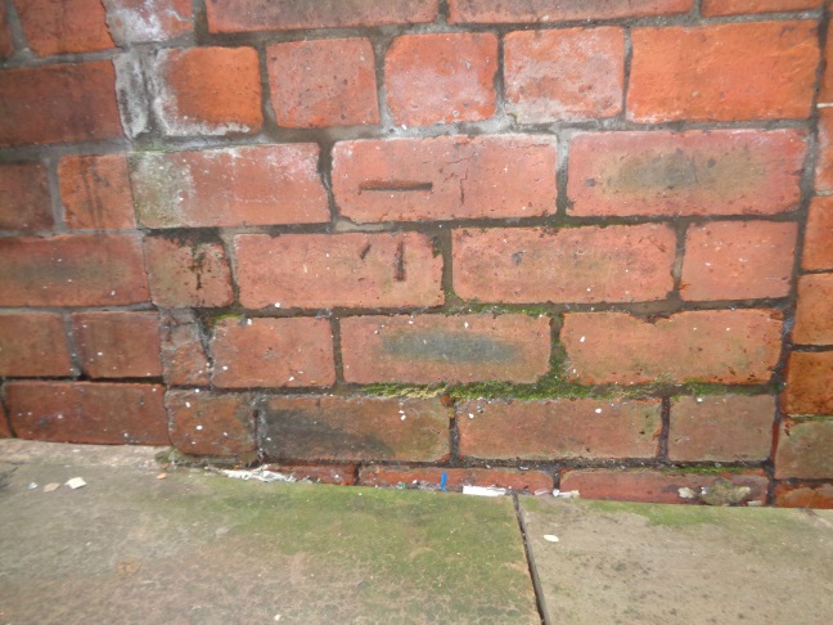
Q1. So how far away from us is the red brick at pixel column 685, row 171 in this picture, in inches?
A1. Maybe 22.9 inches.

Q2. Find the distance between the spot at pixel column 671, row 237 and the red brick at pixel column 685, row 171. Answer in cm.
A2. I get 6.5 centimetres.

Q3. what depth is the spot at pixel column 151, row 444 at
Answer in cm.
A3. It's about 70.0 centimetres away.

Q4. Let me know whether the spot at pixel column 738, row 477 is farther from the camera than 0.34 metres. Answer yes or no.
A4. Yes.

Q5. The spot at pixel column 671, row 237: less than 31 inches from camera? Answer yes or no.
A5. Yes.

